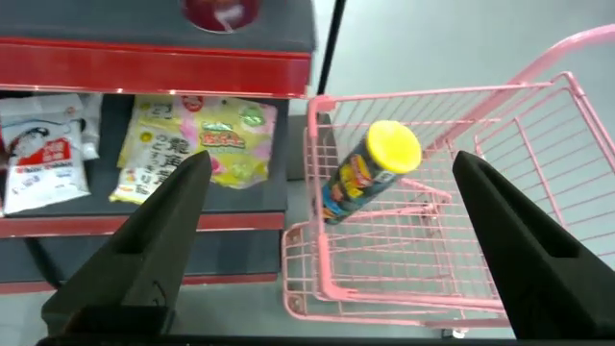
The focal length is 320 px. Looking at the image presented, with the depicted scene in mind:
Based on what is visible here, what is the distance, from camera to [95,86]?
0.862 ft

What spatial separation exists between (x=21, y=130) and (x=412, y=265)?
110.0 cm

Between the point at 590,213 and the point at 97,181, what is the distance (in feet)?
5.96

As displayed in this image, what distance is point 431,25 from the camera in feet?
5.93

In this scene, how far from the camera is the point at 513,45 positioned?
6.022ft

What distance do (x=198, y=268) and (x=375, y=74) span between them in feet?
4.03

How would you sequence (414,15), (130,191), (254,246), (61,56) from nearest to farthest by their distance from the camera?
1. (61,56)
2. (130,191)
3. (254,246)
4. (414,15)

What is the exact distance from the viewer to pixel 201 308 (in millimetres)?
999

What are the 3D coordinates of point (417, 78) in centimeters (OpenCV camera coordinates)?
(58.1, -49.3, 164.6)

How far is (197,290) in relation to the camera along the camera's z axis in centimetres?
101.4

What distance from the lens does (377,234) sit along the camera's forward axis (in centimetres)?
113.9

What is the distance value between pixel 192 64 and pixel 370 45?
5.206 ft

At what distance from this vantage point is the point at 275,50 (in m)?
0.27

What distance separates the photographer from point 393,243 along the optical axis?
1.12m

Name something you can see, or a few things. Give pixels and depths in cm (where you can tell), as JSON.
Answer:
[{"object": "pink cart", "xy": [538, 86]}, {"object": "dark can", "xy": [370, 173], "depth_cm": 38.2}]

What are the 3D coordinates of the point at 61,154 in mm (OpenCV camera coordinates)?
(-458, -35, 594)

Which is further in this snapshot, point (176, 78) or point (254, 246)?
point (254, 246)

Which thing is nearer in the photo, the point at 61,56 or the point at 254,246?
the point at 61,56
